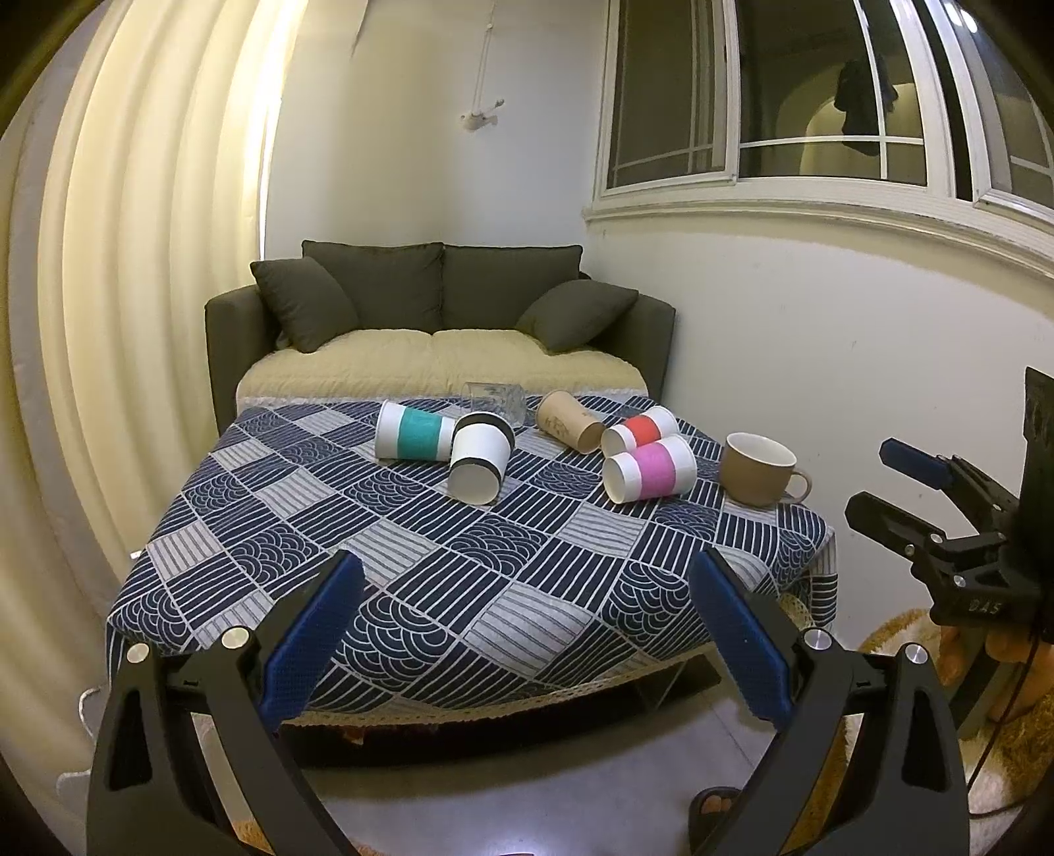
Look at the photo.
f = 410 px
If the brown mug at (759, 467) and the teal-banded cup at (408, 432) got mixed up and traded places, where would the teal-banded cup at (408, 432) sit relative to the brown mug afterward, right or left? Right
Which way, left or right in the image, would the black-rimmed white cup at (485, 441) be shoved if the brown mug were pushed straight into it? Left
